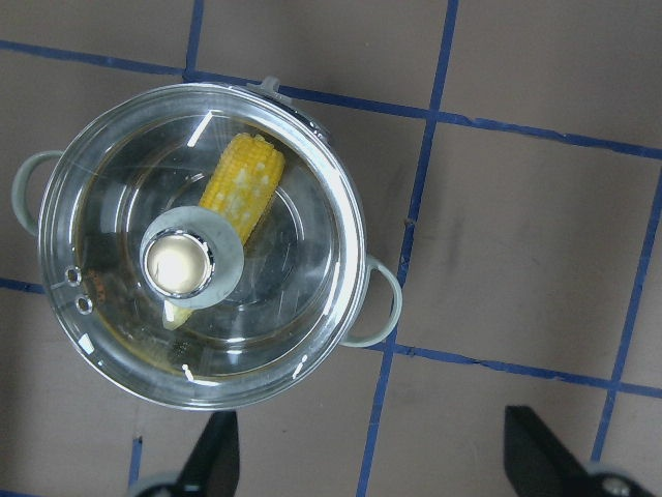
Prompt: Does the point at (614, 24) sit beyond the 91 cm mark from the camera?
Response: no

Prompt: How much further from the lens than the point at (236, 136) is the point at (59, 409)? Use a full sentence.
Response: Along the optical axis, the point at (59, 409) is offset behind the point at (236, 136) by 12.2 cm.

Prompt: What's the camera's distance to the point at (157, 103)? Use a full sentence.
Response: The z-distance from the camera to the point at (157, 103) is 34.3 cm.

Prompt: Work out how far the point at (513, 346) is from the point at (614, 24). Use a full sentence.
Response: Going straight from the point at (513, 346) to the point at (614, 24) covers 32.6 cm.

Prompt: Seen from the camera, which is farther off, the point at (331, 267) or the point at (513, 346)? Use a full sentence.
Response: From the camera's viewpoint, the farther of the point at (331, 267) and the point at (513, 346) is the point at (513, 346).

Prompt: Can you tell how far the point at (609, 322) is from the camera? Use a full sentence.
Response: Measured from the camera, the point at (609, 322) is 48.8 cm away.

